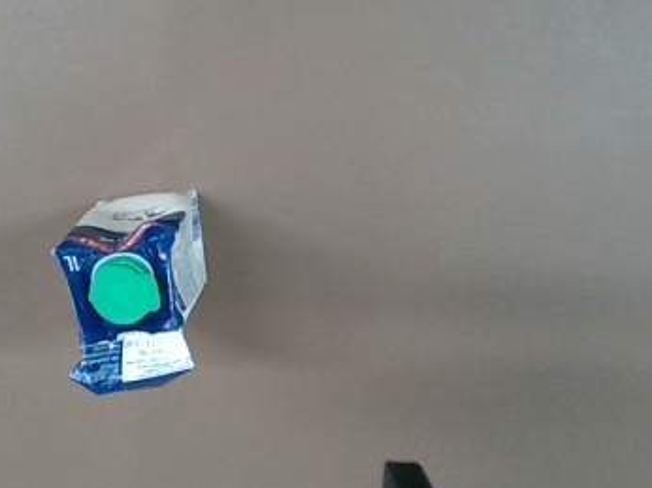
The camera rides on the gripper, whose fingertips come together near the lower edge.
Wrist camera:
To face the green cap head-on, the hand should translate 3.4 centimeters to the left and 0.2 centimeters up.
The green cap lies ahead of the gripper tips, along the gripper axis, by 18.4 centimeters.
